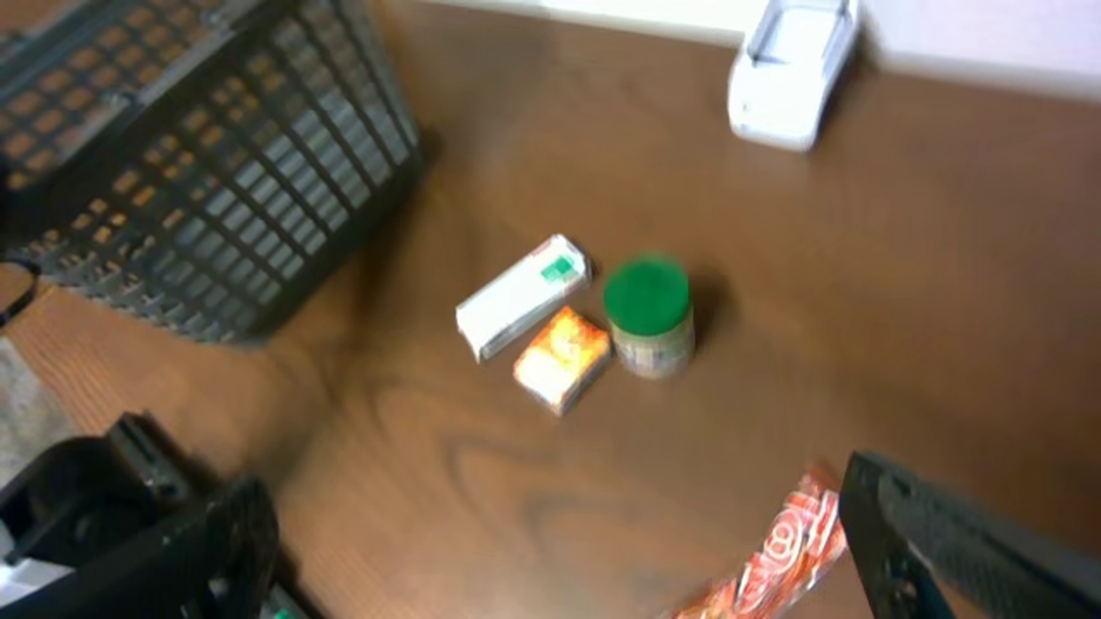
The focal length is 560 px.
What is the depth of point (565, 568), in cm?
41.6
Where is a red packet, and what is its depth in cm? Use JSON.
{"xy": [800, 551], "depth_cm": 35.2}
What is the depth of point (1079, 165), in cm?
46.1
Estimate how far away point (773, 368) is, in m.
0.447
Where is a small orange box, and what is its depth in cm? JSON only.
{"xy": [568, 353], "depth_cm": 47.4}
